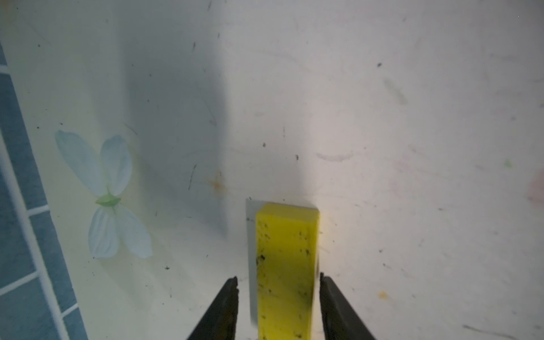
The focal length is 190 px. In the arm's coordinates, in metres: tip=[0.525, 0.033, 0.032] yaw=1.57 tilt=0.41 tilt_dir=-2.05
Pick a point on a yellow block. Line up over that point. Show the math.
Yellow block: pixel (286, 250)
Spot straight below the gripper: (276, 285)
Offset right in the picture ≈ 0.005 m
Offset up in the picture ≈ 0.022 m
Picture right, in the arm's axes = (cos(yaw), sin(yaw)) = (cos(1.57), sin(1.57)) = (0.001, 1.000)
Picture up, in the arm's axes = (-sin(yaw), cos(yaw)) = (-1.000, 0.001)
Move = offset right * picture right + offset up * picture up = 0.005 * (0.001, 1.000) + 0.022 * (-1.000, 0.001) = (-0.022, 0.005) m
New position = tip + move = (0.525, 0.033) + (-0.022, 0.005) = (0.503, 0.038) m
Distance to move = sqrt((-0.022)^2 + 0.005^2) = 0.023 m
Lined up to begin with (within 0.02 m)? 0.023 >= 0.02, so no
